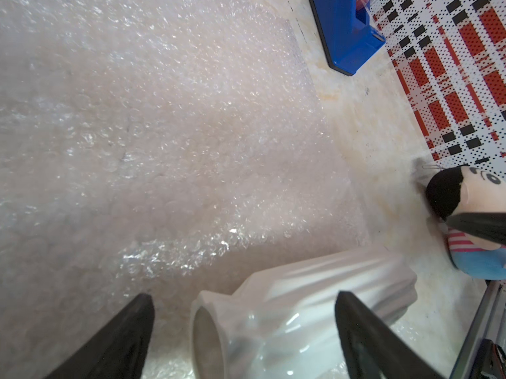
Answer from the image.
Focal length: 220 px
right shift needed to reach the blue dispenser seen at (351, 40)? Yes
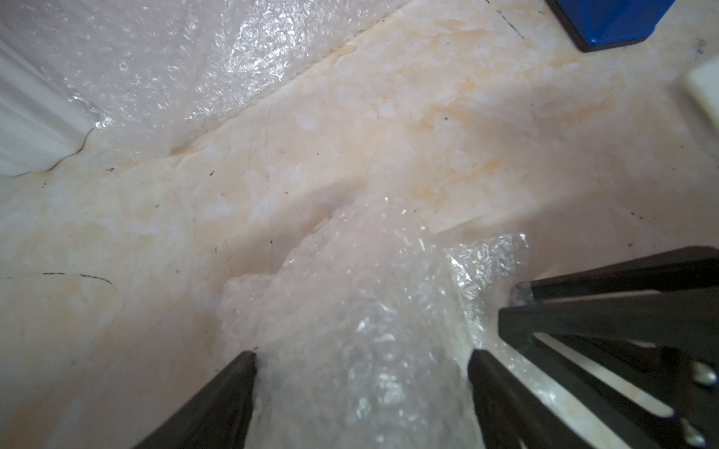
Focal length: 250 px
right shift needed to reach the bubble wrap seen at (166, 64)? No
